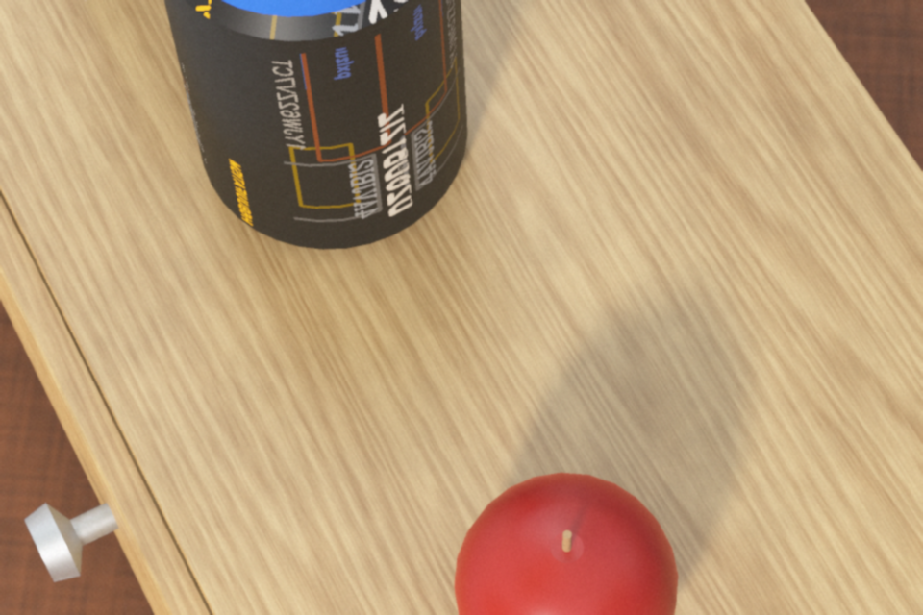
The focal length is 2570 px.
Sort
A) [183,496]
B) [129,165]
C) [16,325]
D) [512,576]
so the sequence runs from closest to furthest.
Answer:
[512,576] → [183,496] → [129,165] → [16,325]

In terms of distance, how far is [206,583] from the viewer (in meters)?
0.790

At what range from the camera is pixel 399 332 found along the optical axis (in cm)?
82.6

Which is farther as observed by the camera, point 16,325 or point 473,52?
point 16,325

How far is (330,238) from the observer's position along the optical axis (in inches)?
32.55

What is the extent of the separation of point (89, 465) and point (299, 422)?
0.359 feet

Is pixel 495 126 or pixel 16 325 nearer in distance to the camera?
pixel 495 126

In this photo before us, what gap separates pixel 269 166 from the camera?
0.790 meters

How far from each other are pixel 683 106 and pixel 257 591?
0.717 ft

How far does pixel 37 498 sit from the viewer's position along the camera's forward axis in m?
0.998

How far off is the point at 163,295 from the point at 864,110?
240mm

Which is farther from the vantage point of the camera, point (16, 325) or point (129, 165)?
point (16, 325)

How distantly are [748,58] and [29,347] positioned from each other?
0.928 feet

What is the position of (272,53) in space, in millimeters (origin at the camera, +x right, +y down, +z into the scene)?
(-53, -72, 728)

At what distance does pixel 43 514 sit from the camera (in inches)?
34.85

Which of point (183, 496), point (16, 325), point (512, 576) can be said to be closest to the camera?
point (512, 576)

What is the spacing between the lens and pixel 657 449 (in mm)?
806

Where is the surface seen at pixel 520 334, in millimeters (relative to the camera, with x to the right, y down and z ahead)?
(19, 9, 824)

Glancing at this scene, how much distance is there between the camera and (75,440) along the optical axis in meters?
0.918

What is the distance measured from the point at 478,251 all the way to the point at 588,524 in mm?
137

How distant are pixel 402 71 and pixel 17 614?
32.7 cm

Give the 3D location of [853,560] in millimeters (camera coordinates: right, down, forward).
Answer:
(120, 78, 787)

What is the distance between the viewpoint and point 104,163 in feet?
2.811
